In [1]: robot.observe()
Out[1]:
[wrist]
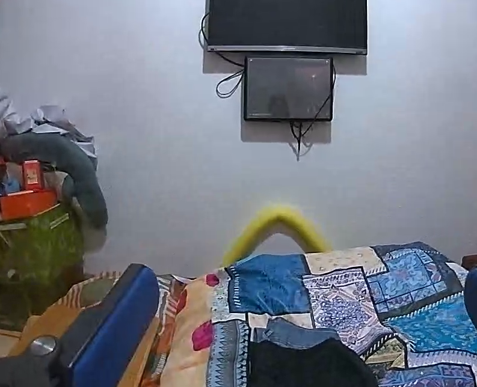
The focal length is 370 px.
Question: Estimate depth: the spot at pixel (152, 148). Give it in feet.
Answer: Approximately 5.6ft.

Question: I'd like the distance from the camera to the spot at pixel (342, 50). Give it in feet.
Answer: Approximately 5.0ft.

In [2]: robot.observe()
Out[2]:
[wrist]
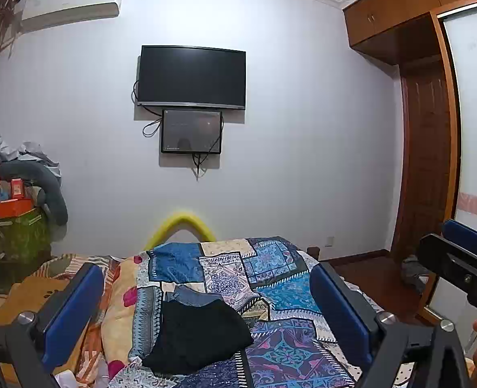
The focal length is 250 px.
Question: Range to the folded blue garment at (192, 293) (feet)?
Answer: Approximately 2.5ft.

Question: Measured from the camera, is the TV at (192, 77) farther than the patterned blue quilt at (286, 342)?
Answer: Yes.

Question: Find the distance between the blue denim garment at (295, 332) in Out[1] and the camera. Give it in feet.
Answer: Approximately 2.6ft.

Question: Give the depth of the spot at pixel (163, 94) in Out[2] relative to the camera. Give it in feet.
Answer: Approximately 4.8ft.

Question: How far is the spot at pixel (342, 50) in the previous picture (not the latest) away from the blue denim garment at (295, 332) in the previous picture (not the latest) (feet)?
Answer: Approximately 4.1ft.

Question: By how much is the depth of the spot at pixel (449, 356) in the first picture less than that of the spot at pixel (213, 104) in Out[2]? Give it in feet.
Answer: 3.4ft.

